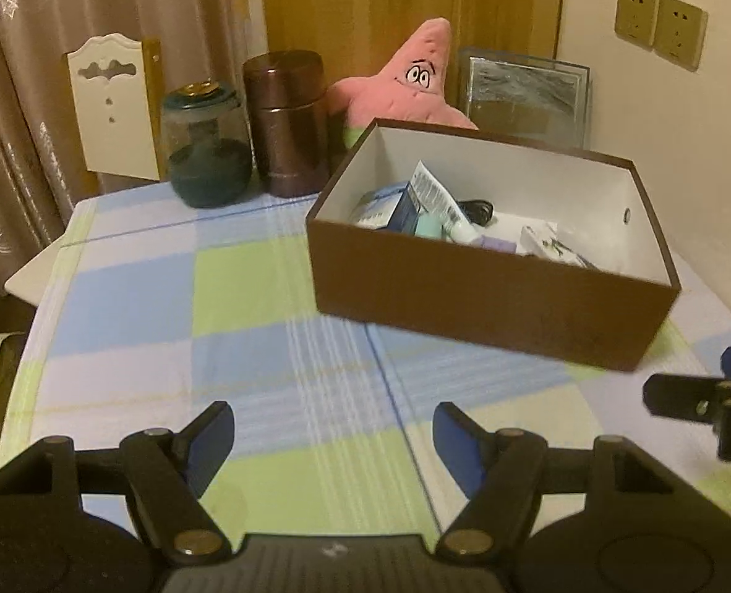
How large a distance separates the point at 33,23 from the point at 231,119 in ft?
3.721

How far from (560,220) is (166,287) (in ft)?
1.688

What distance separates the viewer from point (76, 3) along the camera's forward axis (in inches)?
38.93

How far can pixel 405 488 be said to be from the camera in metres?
0.341

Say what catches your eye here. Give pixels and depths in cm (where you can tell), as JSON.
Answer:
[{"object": "glass jar", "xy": [207, 147]}, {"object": "checked tablecloth", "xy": [247, 302], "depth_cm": 49.2}, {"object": "pink star plush", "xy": [417, 76], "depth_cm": 60.4}, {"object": "brown canister", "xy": [287, 123], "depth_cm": 57.2}, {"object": "blue carton", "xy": [405, 212], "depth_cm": 51.4}, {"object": "silver framed panel", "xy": [522, 95], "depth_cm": 66.6}]

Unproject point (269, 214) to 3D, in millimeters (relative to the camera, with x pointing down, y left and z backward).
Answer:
(-112, 129, -612)

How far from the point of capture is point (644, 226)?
0.439 metres

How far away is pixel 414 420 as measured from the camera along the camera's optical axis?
38.8cm

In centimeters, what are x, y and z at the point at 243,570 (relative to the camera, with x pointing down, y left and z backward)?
(3.7, 1.6, -5.3)

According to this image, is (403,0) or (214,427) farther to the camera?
(403,0)

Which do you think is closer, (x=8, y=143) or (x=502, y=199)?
(x=502, y=199)

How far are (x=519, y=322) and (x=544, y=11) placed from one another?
23.17 inches

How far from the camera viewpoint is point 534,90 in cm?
65.8

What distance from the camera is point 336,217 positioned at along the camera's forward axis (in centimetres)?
47.5

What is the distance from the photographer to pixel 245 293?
501 millimetres

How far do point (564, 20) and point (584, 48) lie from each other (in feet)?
0.239

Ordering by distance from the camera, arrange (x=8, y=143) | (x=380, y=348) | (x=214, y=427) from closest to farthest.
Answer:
1. (x=214, y=427)
2. (x=380, y=348)
3. (x=8, y=143)

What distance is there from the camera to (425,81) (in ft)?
1.992
